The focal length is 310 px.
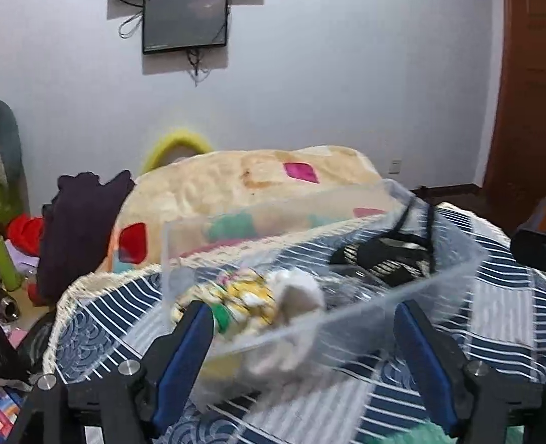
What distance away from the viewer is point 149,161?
1.459 metres

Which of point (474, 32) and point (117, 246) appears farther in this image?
point (474, 32)

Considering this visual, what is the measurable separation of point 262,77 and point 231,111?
234mm

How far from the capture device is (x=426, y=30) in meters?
1.464

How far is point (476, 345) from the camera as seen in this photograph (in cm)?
21.5

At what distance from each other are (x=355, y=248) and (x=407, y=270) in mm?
49

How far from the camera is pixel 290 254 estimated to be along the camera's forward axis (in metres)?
0.356

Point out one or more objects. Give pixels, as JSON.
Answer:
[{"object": "clear plastic bin", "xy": [451, 273]}]

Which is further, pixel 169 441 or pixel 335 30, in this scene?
pixel 335 30

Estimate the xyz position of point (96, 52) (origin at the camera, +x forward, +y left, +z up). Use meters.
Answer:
(1.149, 0.864, 0.798)

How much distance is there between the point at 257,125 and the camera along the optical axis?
1.545 meters

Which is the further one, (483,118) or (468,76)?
(483,118)

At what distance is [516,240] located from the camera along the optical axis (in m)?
0.115

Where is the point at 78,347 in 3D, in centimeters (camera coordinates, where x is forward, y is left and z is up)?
(25.1, 20.0, -12.4)

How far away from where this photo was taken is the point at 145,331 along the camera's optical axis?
0.890 ft

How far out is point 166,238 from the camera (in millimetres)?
269

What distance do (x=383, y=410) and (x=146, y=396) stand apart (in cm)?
18.9

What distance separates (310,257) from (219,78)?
1.308m
